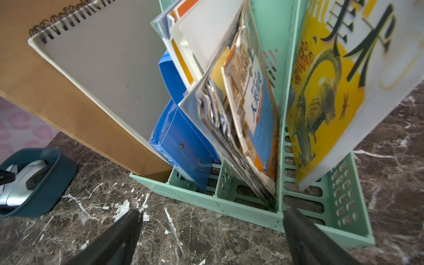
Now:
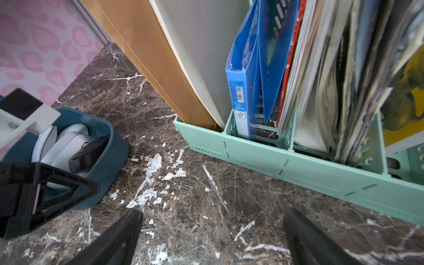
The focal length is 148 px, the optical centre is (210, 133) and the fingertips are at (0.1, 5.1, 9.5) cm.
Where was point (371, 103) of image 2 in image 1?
[243, 164]
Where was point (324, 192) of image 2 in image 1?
[261, 224]
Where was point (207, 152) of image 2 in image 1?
[167, 195]
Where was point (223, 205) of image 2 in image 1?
[179, 247]
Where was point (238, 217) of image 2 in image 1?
[191, 257]
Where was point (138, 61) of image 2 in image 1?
[84, 143]
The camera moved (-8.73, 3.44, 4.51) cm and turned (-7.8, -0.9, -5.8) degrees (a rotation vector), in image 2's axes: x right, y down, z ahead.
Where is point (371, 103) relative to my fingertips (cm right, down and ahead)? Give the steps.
In image 1: (243, 164)
Lens distortion: small
Without the rotation = (243, 164) rotated by (7.8, 0.9, 5.8) degrees = (243, 147)
Parallax in x = 243 - 371 = -128 px
Pixels from centre = 243 - 210 = 33 px
Depth = (focal length * move right - pixels from centre * move ahead) / parallax = (148 * (-8.73) - 33 * 4.51) / (-128) = (-1292.04 - 148.83) / (-128) = -1440.87 / (-128) = 11.3 cm
Right of the camera ~ 12.4 cm
Down from the camera ~ -2.1 cm
From the fingertips = (right, down, depth) - fingertips = (12.4, -2.1, 11.3) - (0.1, 5.1, 9.5) = (12.3, -7.2, 1.8) cm
If I closed now, would that point be between the fingertips? no
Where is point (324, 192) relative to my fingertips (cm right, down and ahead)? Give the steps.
In image 1: (261, 224)
Lens distortion: small
Without the rotation = (261, 224) rotated by (7.8, 0.9, 5.8) degrees = (252, 203)
Parallax in x = 252 - 324 = -72 px
Pixels from centre = 252 - 210 = 42 px
Depth = (focal length * move right - pixels from centre * move ahead) / parallax = (148 * (-8.73) - 42 * 4.51) / (-72) = (-1292.04 - 189.42) / (-72) = -1481.46 / (-72) = 20.6 cm
Right of the camera ~ 15.8 cm
Down from the camera ~ 7.6 cm
From the fingertips = (right, down, depth) - fingertips = (15.8, 7.6, 20.6) - (0.1, 5.1, 9.5) = (15.7, 2.5, 11.1) cm
If I closed now, would that point be between the fingertips? no
